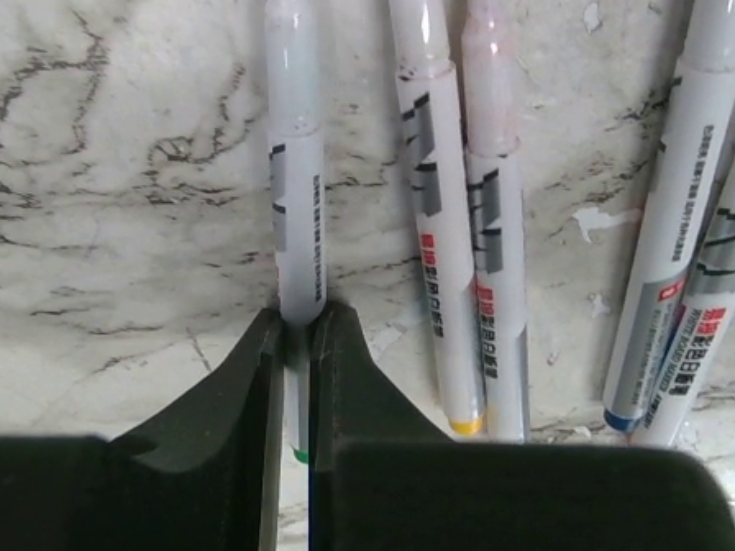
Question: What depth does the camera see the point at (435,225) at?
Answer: Somewhere near 124mm.

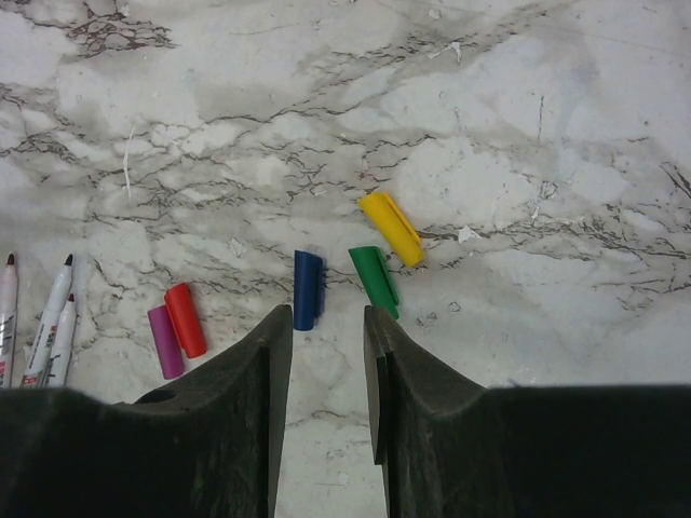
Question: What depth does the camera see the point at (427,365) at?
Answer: Somewhere near 91mm.

